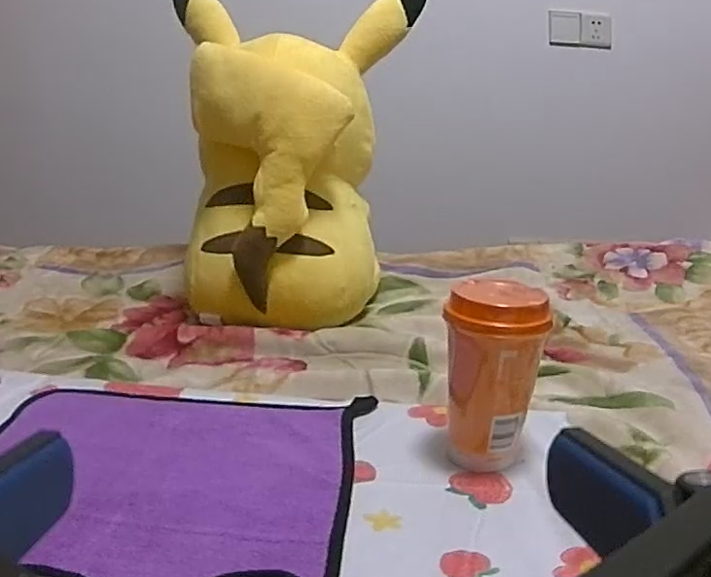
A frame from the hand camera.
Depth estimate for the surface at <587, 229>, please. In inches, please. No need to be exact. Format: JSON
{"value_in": 73}
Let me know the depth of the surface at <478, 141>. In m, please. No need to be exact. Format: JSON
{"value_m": 1.80}
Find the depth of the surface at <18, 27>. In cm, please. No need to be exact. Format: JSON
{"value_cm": 173}
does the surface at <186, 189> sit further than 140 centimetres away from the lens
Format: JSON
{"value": true}
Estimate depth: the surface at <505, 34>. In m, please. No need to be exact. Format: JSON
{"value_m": 1.72}
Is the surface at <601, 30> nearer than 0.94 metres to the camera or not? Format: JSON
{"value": false}
